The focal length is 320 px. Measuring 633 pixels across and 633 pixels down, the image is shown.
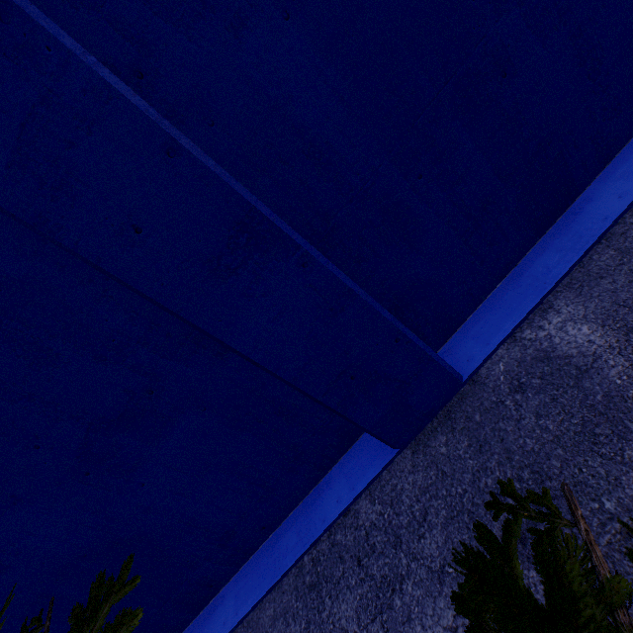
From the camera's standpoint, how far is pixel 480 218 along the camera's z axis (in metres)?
3.04

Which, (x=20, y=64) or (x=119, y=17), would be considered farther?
(x=119, y=17)

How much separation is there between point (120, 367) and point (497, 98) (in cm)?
396

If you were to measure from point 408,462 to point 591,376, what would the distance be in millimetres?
1648

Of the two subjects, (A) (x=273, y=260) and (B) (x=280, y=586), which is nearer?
(A) (x=273, y=260)

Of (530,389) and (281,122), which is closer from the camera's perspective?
(281,122)

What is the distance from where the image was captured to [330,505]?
340 centimetres

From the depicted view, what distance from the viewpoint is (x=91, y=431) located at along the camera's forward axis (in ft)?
9.32

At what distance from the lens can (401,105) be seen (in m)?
2.53

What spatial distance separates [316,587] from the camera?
3025 millimetres

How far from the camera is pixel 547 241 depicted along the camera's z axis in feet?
10.6

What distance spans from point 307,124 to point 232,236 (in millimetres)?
1106

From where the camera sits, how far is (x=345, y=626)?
2617 millimetres

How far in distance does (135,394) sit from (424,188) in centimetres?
316

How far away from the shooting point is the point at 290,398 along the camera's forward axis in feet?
10.6

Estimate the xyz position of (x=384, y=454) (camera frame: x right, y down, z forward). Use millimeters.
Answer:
(696, 1417, 3250)

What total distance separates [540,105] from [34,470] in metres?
5.56

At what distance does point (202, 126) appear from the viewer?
7.42 feet

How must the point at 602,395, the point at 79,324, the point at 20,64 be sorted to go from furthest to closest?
the point at 79,324 > the point at 602,395 > the point at 20,64

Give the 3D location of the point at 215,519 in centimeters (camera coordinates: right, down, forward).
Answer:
(-113, 227, 353)

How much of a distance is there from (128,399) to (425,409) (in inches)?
108

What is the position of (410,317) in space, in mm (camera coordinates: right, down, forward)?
(968, 15, 3242)

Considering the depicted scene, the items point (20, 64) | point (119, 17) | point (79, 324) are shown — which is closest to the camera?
point (20, 64)
